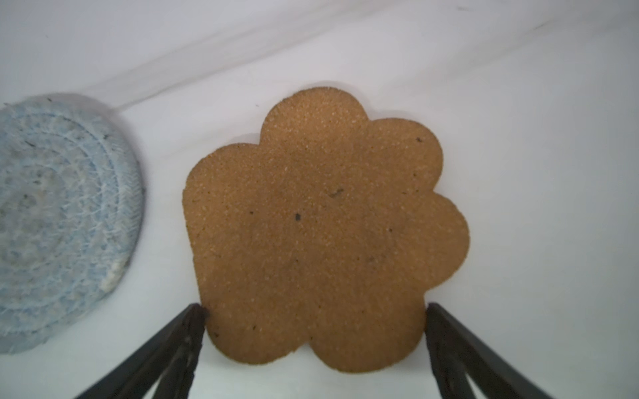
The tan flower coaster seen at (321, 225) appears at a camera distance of 9.6 centimetres.
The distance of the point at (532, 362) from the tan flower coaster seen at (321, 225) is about 10.4 centimetres.
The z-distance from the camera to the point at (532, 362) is 9.5 centimetres.
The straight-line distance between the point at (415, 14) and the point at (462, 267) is 11.8 centimetres.
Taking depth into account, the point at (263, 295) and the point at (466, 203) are 9.9 centimetres apart.
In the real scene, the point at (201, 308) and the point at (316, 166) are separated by 7.4 centimetres, point to point.
